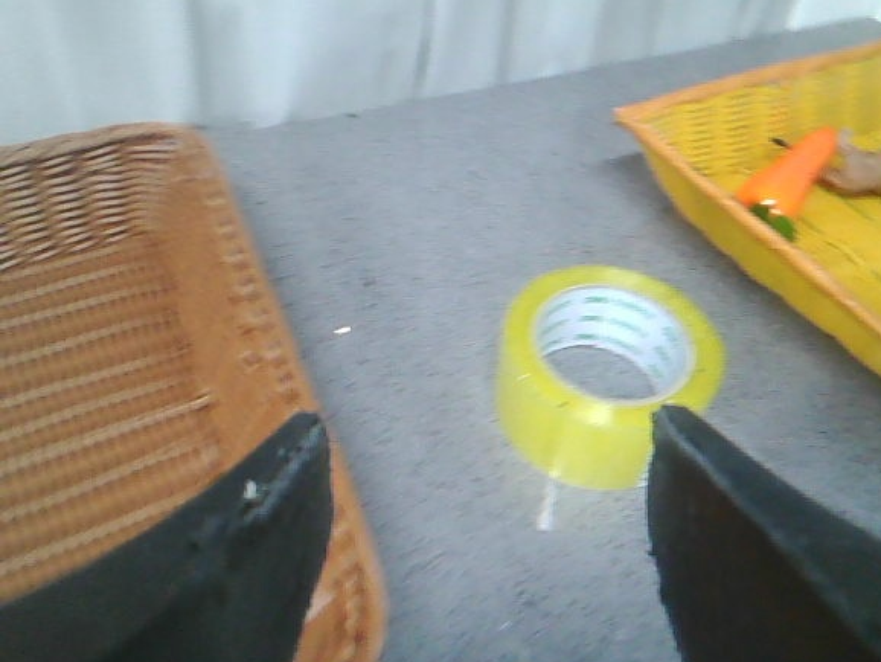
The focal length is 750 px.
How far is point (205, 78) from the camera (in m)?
0.531
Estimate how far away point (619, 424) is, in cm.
33.9
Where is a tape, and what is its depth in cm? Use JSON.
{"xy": [587, 440], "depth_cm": 34.5}
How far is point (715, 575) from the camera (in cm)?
8.5
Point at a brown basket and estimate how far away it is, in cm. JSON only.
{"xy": [150, 368], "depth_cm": 37.6}
